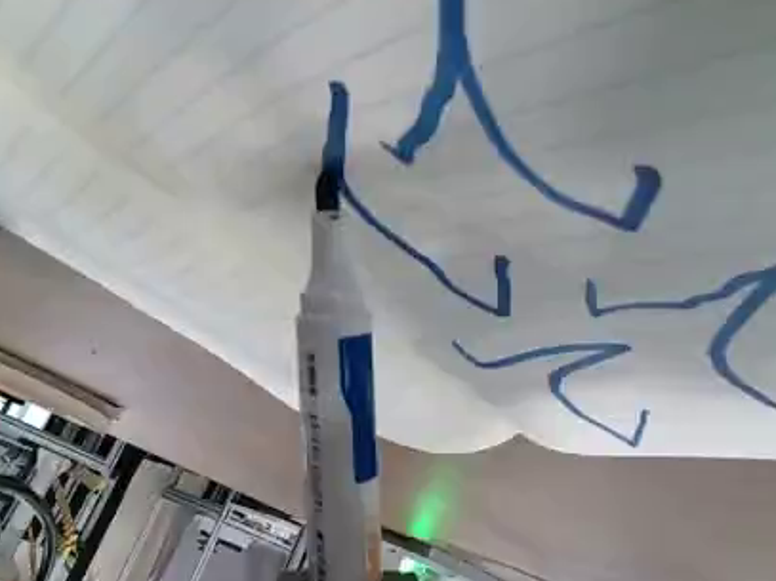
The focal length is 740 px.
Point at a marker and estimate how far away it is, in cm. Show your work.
Position in the image: (334, 320)
Edges: (304, 442), (376, 438)
Size in the image = sqrt((376 - 304)^2 + (442 - 438)^2) = 72 px
Actual size: about 1.3 cm
Depth = focal length * actual size / size in the image = 740 * 1.3 / 72 = 13.4 cm
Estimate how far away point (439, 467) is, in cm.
41.2
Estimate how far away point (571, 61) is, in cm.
8.9
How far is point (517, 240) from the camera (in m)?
0.132
